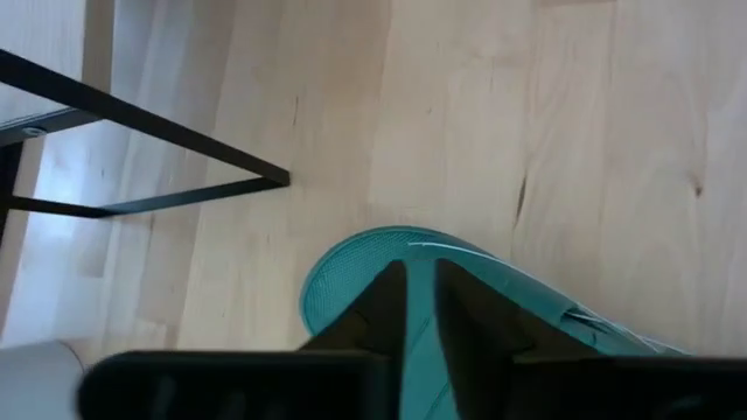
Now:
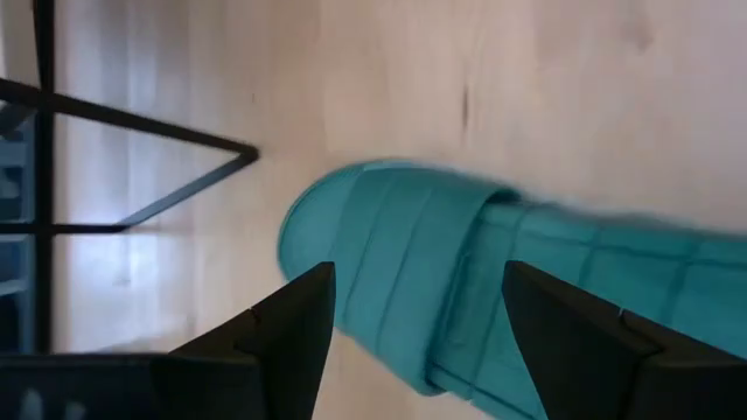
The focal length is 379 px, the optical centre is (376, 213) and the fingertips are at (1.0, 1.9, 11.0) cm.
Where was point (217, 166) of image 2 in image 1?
[233, 181]
